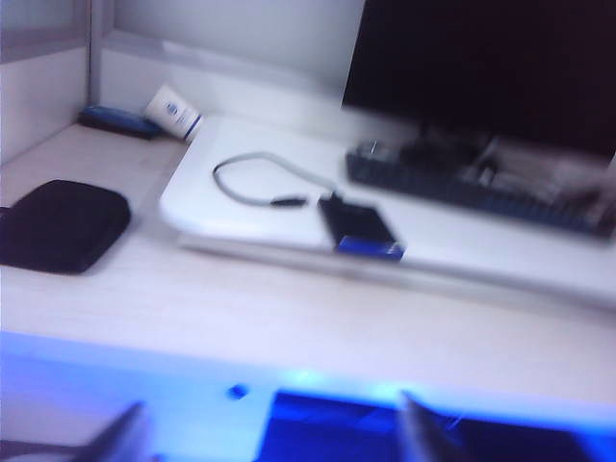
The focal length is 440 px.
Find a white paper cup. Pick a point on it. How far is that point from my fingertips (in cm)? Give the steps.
Where the fingertips would meet: at (273, 407), depth ~ 9.5 cm
White paper cup: at (174, 110), depth ~ 78.5 cm
Ahead = object depth - fingertip depth = 78.5 - 9.5 = 69.0 cm
Right of the fingertips ~ -24.4 cm
Down from the fingertips ~ -25.7 cm
Straight-line distance = sqrt(ahead**2 + right**2 + down**2) = sqrt(69.0**2 + (-24.4)**2 + (-25.7)**2) = 77.6 cm
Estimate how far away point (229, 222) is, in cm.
46.4
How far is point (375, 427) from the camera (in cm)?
131.9
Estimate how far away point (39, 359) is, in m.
0.352
